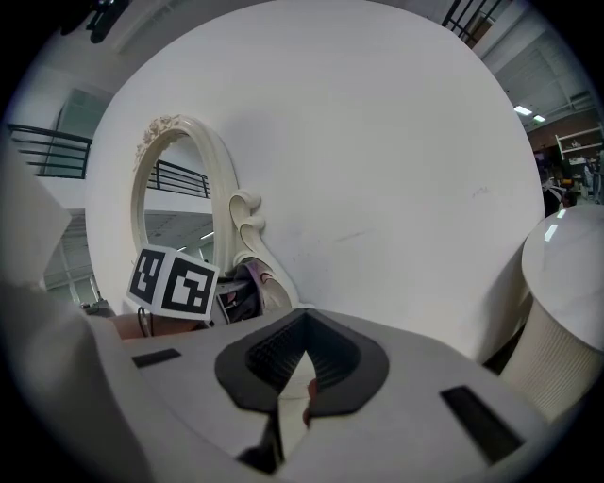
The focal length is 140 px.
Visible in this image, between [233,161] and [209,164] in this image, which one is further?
[233,161]

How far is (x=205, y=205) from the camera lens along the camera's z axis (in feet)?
11.427

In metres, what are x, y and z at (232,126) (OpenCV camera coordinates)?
(-0.184, -0.290, 0.282)

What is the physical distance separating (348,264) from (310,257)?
85 mm

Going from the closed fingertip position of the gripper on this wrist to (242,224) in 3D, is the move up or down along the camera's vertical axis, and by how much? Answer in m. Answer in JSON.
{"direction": "up", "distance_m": 0.087}

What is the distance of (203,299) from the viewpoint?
0.127m

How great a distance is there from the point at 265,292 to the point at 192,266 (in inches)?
7.50

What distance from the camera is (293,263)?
0.319m

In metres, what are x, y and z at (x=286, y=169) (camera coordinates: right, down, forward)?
(-0.040, -0.157, 0.291)

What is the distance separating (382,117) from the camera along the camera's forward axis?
0.239 m

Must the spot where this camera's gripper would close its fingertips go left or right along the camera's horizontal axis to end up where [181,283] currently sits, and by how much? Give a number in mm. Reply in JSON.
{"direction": "left", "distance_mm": 112}

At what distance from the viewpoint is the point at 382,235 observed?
28.6cm

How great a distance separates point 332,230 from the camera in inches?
11.76

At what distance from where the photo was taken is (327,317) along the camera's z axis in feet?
0.293

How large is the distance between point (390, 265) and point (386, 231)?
78mm

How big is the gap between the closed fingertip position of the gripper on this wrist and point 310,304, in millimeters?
242

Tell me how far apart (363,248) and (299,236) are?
0.466ft

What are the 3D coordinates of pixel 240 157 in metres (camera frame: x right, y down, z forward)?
(-0.156, -0.203, 0.298)

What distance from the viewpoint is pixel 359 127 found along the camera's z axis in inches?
9.97

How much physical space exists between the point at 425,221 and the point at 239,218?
1.350 ft

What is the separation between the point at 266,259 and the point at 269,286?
0.057 m

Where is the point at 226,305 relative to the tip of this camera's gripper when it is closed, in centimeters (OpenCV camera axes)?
(-10.7, 4.1, 7.7)

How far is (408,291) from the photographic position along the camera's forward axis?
292 mm
